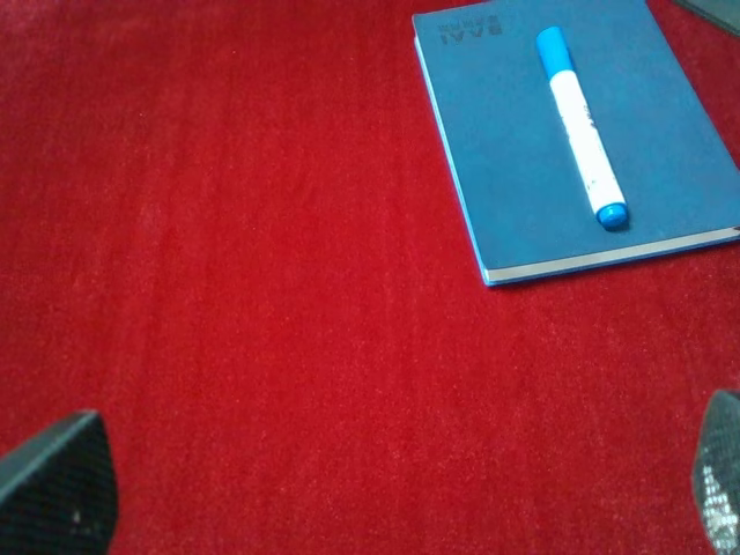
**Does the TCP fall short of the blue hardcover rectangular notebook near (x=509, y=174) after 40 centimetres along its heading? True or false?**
False

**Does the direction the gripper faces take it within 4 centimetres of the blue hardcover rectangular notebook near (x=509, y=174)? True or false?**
False

